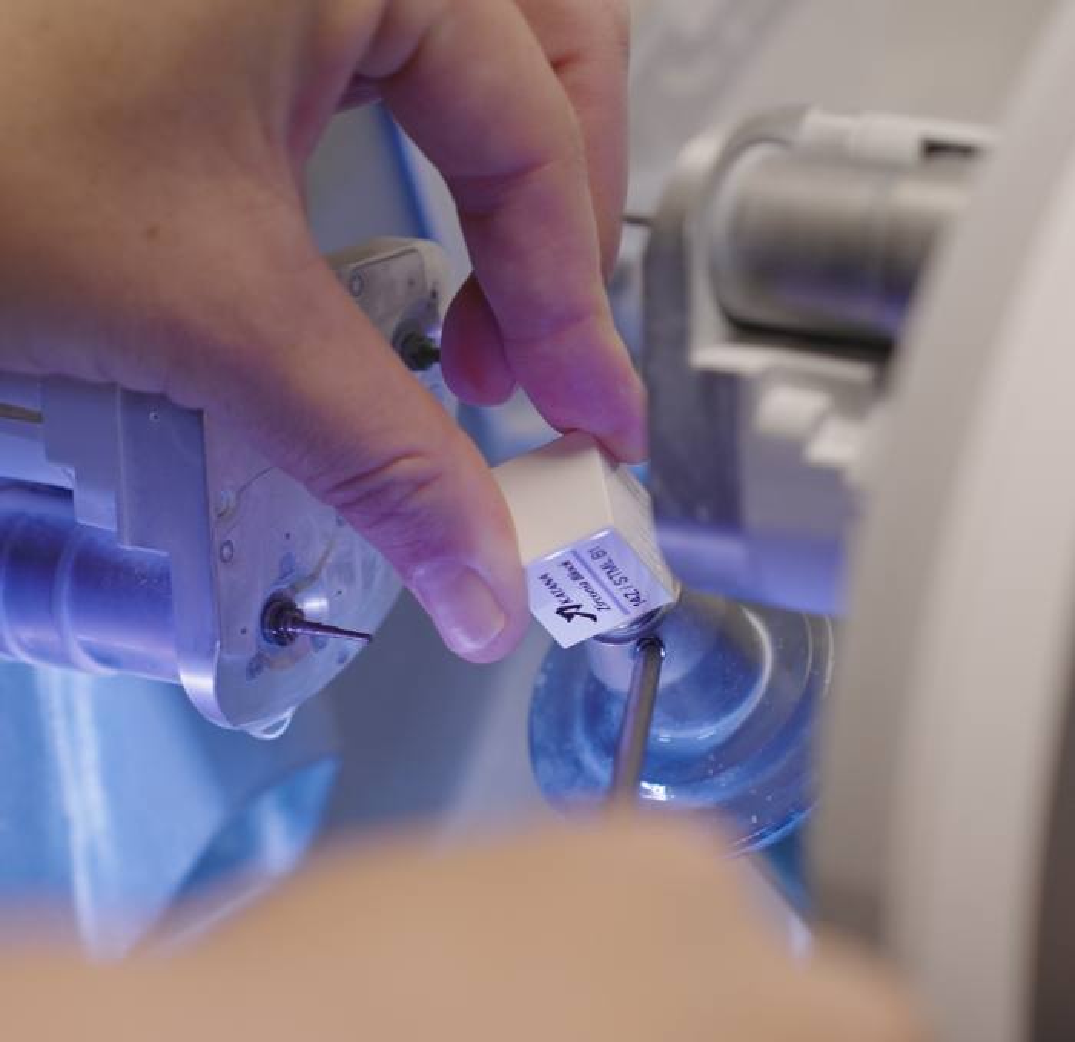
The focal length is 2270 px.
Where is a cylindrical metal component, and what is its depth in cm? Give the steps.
Location: (830, 240)
Edge pixels: (713, 264), (962, 209)
Size in the image = sqrt((962 - 713)**2 + (264 - 209)**2) = 255 px
True size ~ 4.6 cm
Depth = focal length * true size / size in the image = 2270 * 4.6 / 255 = 40.9 cm
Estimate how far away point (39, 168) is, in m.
0.50
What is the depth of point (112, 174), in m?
0.50
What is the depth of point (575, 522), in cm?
51.7
